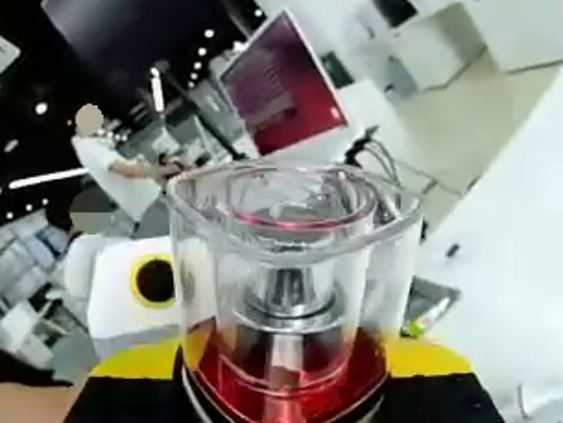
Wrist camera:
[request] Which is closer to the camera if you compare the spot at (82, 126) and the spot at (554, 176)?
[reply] spot at (554, 176)
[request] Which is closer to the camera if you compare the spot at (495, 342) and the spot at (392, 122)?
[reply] spot at (495, 342)
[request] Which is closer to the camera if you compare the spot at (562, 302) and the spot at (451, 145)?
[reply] spot at (562, 302)
